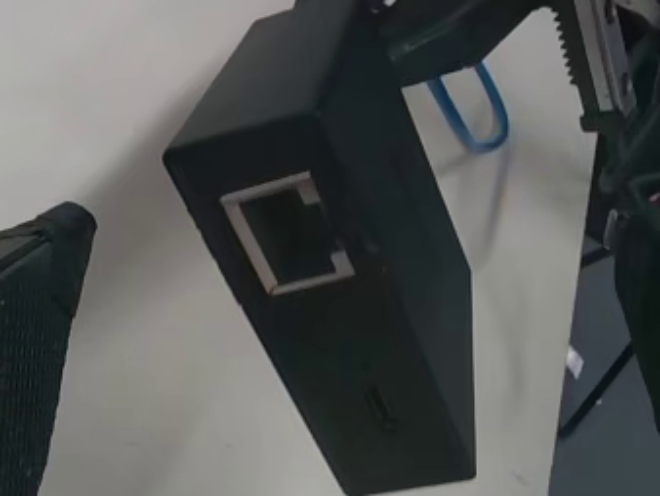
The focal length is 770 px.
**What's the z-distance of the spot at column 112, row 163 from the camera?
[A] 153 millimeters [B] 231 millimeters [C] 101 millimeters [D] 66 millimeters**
[B]

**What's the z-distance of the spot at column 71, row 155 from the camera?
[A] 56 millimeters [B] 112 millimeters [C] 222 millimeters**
[C]

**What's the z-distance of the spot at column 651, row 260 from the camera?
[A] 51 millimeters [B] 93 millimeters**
[B]

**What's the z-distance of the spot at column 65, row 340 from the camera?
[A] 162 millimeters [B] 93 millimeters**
[B]

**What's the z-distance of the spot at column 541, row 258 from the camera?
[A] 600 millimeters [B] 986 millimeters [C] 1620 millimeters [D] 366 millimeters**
[D]

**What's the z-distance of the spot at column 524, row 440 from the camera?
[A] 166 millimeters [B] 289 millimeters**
[B]

